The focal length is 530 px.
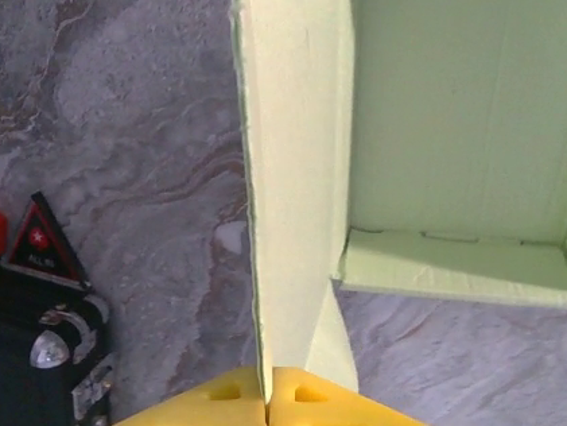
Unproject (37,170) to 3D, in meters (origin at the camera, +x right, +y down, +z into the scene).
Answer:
(-0.157, -0.027, 0.328)

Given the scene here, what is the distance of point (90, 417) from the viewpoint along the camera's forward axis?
344 millimetres

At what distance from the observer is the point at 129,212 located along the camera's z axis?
0.319 metres

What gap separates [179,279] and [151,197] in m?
0.055

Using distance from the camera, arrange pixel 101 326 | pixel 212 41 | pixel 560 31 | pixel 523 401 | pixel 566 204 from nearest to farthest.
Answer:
1. pixel 560 31
2. pixel 566 204
3. pixel 212 41
4. pixel 523 401
5. pixel 101 326

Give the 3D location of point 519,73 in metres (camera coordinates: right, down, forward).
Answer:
(0.095, -0.056, 0.215)

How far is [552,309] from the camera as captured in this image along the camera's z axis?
26.6 cm

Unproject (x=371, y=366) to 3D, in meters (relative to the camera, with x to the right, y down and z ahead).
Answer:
(0.050, 0.088, 0.310)

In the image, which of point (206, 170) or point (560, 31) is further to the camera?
point (206, 170)

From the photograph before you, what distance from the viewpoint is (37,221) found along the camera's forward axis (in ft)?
1.096

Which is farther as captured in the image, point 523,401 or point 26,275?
point 26,275

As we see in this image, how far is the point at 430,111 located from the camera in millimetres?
229

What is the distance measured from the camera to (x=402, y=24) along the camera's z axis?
214 mm

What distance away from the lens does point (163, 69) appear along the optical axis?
0.909 feet

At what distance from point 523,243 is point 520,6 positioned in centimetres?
10.6

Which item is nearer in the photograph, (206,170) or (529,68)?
(529,68)

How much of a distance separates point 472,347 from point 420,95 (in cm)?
14.2

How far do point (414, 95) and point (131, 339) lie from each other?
0.814 feet

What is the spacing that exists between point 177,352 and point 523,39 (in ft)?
0.889

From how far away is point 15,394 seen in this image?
312 millimetres

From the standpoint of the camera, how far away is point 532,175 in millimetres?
233

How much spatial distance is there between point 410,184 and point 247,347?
6.01 inches

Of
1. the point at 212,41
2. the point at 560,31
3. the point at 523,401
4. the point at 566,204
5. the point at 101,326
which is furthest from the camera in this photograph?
the point at 101,326
